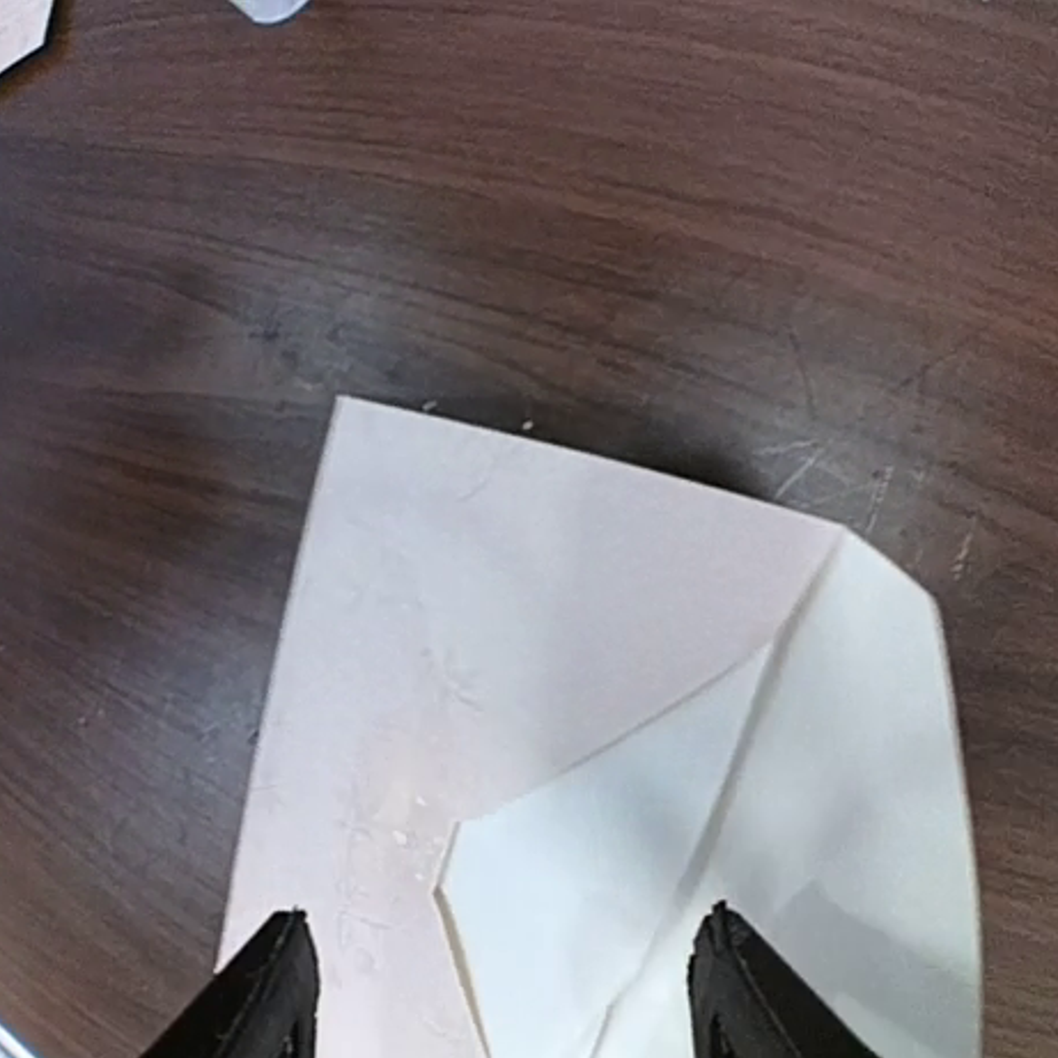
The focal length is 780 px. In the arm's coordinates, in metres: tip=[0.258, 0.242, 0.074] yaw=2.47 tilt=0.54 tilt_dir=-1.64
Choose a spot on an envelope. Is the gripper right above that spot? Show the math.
Envelope: at (588, 696)
Where the gripper would land: (599, 817)
Gap right in the picture ≈ -0.002 m
Gap up in the picture ≈ 0.025 m
Picture right, in the arm's axes = (cos(yaw), sin(yaw)) = (cos(2.47), sin(2.47)) = (-0.783, 0.622)
Picture up, in the arm's axes = (-sin(yaw), cos(yaw)) = (-0.622, -0.783)
Move = gap right × picture right + gap up × picture up = -0.002 × (-0.783, 0.622) + 0.025 × (-0.622, -0.783) = (-0.014, -0.021) m
Goal = tip + move = (0.258, 0.242) + (-0.014, -0.021) = (0.244, 0.221) m
Distance to move = √((-0.014)² + (-0.021)²) = 0.025 m
Lined up (within 0.02 m)? 0.025 ≥ 0.02, so no
